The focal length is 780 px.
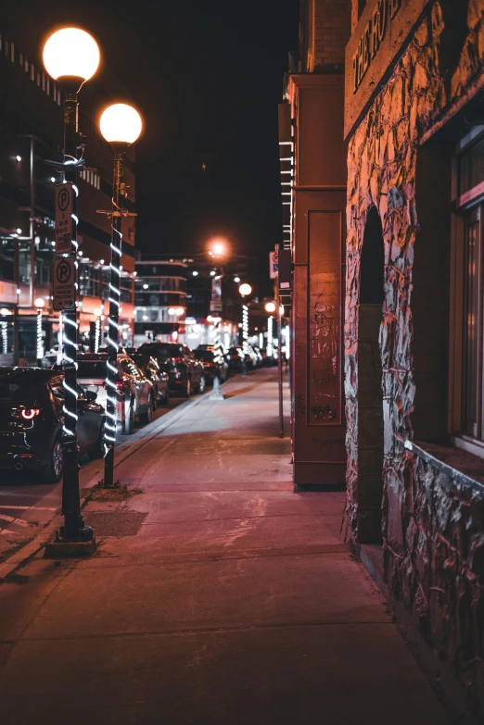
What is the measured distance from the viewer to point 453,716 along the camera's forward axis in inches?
157

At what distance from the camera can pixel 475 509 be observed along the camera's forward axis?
379 centimetres

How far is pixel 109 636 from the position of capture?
5418 millimetres

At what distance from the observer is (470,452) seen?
462 cm

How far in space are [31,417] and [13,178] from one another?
133 feet

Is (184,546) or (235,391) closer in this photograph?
(184,546)

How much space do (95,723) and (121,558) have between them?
11.5 feet

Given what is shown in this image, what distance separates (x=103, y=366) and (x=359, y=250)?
1121 centimetres

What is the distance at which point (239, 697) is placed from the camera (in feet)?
14.4

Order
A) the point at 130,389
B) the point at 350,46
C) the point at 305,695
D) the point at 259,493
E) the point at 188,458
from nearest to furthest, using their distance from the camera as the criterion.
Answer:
the point at 305,695, the point at 350,46, the point at 259,493, the point at 188,458, the point at 130,389

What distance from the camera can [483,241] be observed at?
4527 millimetres

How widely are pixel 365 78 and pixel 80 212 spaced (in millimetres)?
59978

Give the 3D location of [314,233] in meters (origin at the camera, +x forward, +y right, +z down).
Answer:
(10.38, 0.96, -1.71)

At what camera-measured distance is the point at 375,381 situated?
7363mm

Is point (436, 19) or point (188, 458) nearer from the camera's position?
point (436, 19)

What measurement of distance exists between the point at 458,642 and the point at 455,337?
1878mm

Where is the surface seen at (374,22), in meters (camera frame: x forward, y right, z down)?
(6.46, 1.09, -2.81)

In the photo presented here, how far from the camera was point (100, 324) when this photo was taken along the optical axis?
5991cm

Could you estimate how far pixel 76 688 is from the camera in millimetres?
4543

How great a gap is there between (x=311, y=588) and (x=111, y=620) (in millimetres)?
1627

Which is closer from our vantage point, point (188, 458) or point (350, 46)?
point (350, 46)

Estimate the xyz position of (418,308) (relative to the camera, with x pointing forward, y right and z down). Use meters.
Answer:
(5.08, 1.14, -0.35)

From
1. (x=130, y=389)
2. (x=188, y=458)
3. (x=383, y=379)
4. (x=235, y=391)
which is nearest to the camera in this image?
(x=383, y=379)
